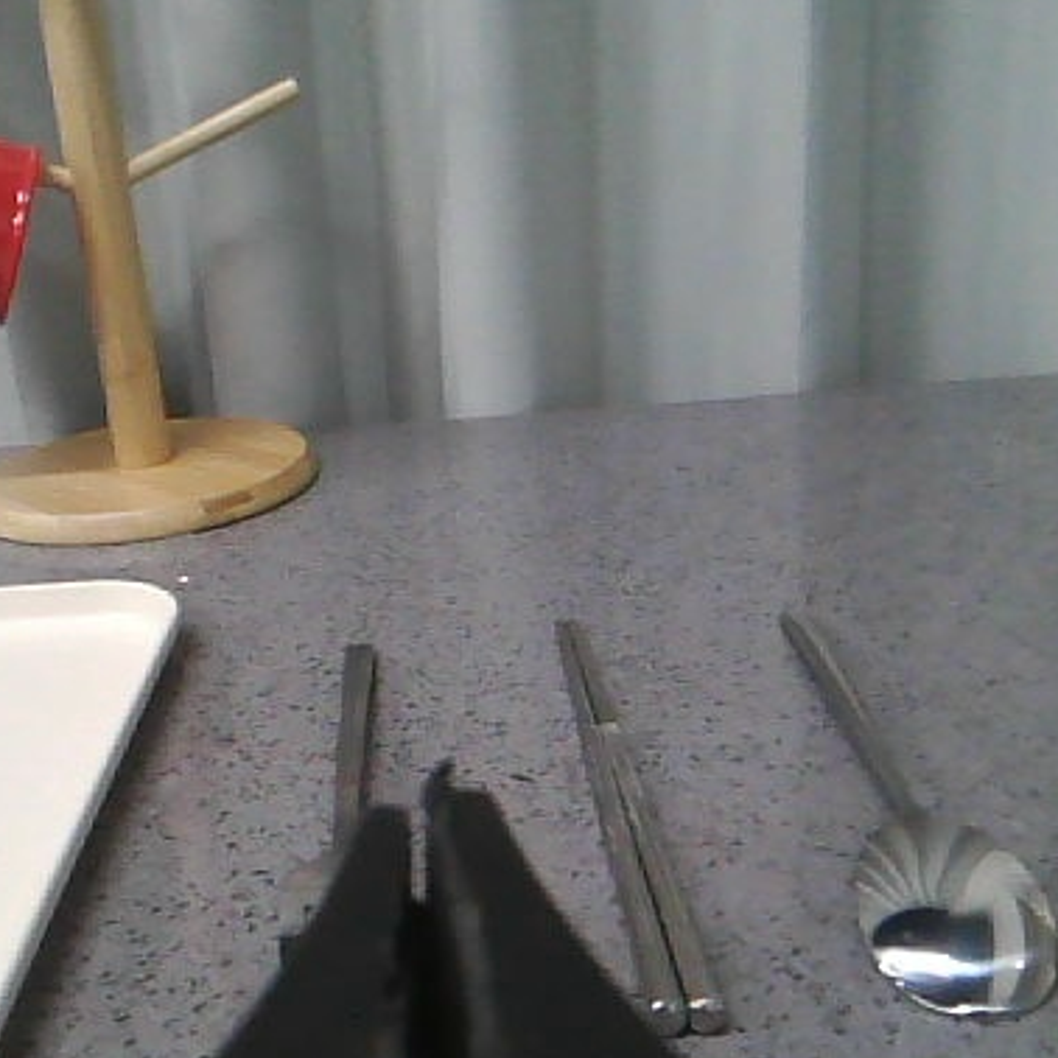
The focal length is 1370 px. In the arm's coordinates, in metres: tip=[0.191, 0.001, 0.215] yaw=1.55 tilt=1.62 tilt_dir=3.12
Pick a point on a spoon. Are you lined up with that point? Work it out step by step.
Spoon: at (905, 835)
Going straight down, the gripper lands: below the image
Offset right in the image ≈ 0.096 m
Offset up in the image ≈ 0.173 m
Image right, in the arm's axes = (cos(yaw), sin(yaw)) = (cos(1.55), sin(1.55)) = (0.021, 1.000)
Image up, in the arm's axes = (-sin(yaw), cos(yaw)) = (-1.000, 0.021)
Move = offset right * image right + offset up * image up = 0.096 * (0.021, 1.000) + 0.173 * (-1.000, 0.021) = (-0.171, 0.100) m
Target = tip + move = (0.191, 0.001) + (-0.171, 0.100) = (0.020, 0.101) m
Length of the move = sqrt((-0.171)^2 + 0.100^2) = 0.198 m
Lined up (within 0.02 m)? 0.198 >= 0.02, so no
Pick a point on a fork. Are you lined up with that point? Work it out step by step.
Fork: at (354, 729)
Going straight down, the gripper lands: below the image
Offset right in the image ≈ -0.030 m
Offset up in the image ≈ 0.240 m
Image right, in the arm's axes = (cos(yaw), sin(yaw)) = (cos(1.55), sin(1.55)) = (0.021, 1.000)
Image up, in the arm's axes = (-sin(yaw), cos(yaw)) = (-1.000, 0.021)
Move = offset right * image right + offset up * image up = -0.030 * (0.021, 1.000) + 0.240 * (-1.000, 0.021) = (-0.241, -0.025) m
Target = tip + move = (0.191, 0.001) + (-0.241, -0.025) = (-0.050, -0.024) m
Length of the move = sqrt((-0.241)^2 + (-0.025)^2) = 0.242 m
Lined up (within 0.02 m)? 0.242 >= 0.02, so no
